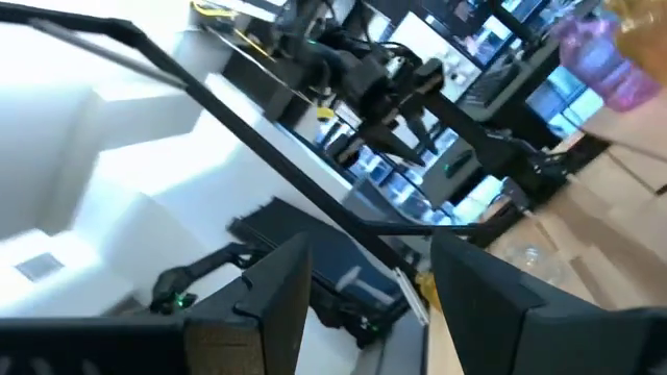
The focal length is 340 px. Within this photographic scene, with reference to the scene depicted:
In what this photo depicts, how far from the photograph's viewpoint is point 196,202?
3.111 meters

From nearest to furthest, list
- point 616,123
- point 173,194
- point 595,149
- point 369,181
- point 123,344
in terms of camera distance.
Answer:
point 123,344 < point 616,123 < point 595,149 < point 369,181 < point 173,194

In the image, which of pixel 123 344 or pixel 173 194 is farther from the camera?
pixel 173 194

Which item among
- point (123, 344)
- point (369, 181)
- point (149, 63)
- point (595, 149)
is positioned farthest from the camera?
point (369, 181)

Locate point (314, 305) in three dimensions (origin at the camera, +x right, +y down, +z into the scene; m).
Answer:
(-0.075, 0.336, 0.970)

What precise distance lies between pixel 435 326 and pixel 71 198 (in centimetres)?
318.6

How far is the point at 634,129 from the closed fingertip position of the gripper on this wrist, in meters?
0.401

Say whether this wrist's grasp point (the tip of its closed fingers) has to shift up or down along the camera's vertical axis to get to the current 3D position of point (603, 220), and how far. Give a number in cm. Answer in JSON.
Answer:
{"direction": "down", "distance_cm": 3.1}

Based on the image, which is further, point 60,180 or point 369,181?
point 60,180

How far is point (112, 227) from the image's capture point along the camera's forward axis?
9.589 ft

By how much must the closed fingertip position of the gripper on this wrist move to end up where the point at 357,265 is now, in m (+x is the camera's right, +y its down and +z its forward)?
(0.099, 0.455, 1.994)

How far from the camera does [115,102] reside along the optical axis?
97.72 inches

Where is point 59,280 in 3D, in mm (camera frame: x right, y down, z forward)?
(-2223, 729, 2651)

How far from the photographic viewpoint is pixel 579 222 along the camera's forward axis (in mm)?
565

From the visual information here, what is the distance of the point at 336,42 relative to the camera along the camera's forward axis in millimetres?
480

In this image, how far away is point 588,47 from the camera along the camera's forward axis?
1.251 ft

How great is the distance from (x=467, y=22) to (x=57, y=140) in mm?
2859

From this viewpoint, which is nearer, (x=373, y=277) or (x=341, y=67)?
(x=341, y=67)

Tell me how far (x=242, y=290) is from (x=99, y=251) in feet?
11.931

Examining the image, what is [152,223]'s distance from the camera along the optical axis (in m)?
2.872

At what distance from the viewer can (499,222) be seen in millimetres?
764

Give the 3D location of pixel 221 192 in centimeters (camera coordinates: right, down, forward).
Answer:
(-117.5, 3.4, 334.0)

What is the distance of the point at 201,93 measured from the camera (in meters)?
0.765

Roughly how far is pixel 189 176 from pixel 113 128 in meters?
0.771

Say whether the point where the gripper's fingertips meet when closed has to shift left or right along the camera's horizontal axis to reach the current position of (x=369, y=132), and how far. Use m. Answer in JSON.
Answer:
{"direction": "right", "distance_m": 0.025}

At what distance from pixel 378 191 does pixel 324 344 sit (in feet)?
6.220
